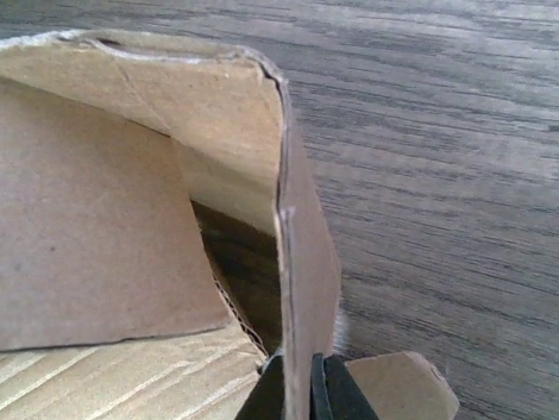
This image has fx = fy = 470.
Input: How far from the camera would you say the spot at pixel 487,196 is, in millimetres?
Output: about 126 millimeters
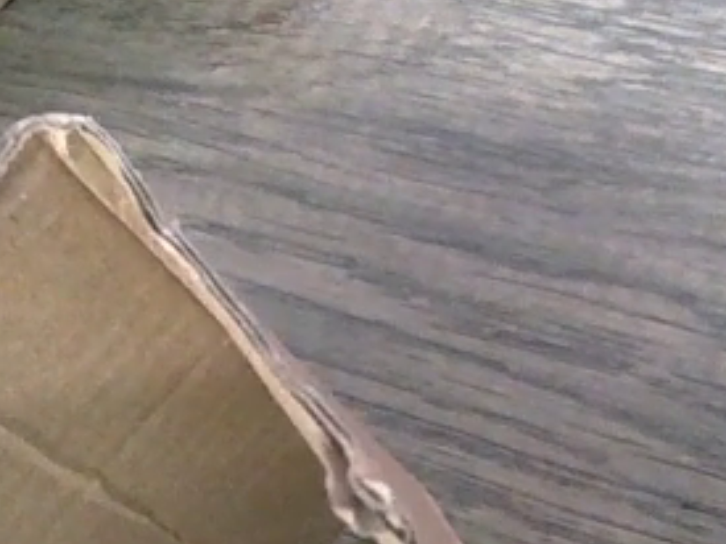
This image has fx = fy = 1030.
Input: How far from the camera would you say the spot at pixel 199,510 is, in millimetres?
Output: about 125 millimeters
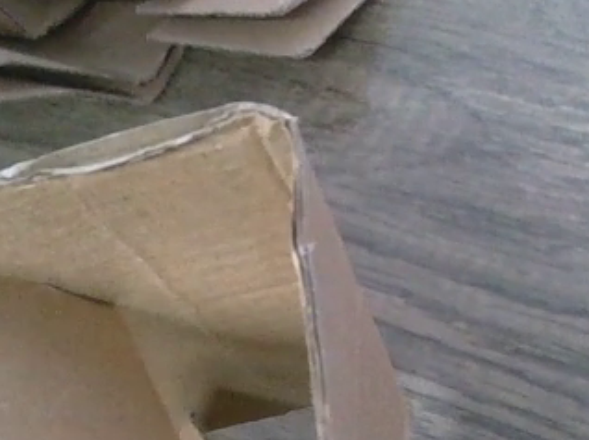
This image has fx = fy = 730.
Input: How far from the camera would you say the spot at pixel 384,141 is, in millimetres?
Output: about 204 millimeters
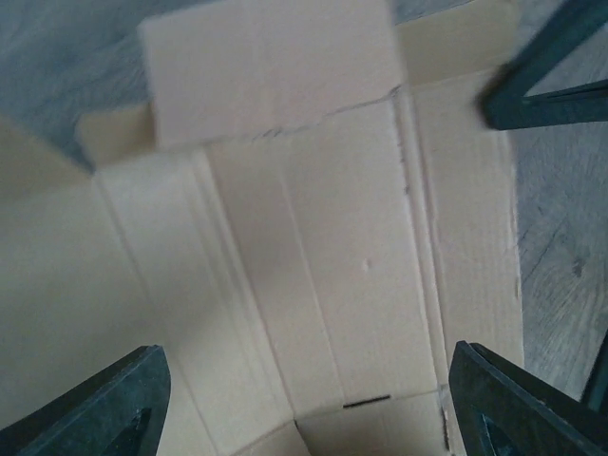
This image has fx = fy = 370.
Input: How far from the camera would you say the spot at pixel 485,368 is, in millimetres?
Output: about 77 millimeters
